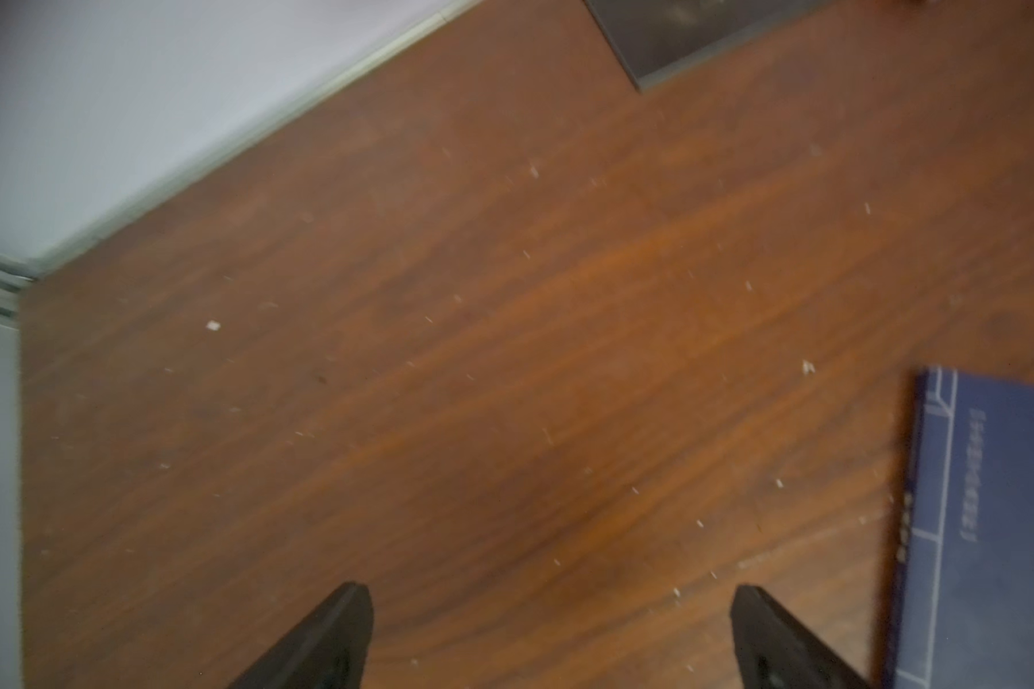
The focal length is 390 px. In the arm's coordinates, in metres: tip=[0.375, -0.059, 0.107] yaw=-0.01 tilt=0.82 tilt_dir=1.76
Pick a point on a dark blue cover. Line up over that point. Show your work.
Dark blue cover: pixel (997, 615)
Where the gripper would land: (592, 545)
Error right in the picture ≈ 0.153 m
Error up in the picture ≈ -0.021 m
Picture right, in the arm's axes = (cos(yaw), sin(yaw)) = (cos(-0.01), sin(-0.01)) = (1.000, -0.010)
Picture up, in the arm's axes = (-sin(yaw), cos(yaw)) = (0.010, 1.000)
Move = error right * picture right + error up * picture up = 0.153 * (1.000, -0.010) + (-0.021) * (0.010, 1.000) = (0.153, -0.023) m
New position = tip + move = (0.375, -0.059) + (0.153, -0.023) = (0.528, -0.082) m
Length of the move = sqrt(0.153^2 + (-0.023)^2) = 0.155 m
Lined up before the move (within 0.02 m)? 0.155 >= 0.02, so no
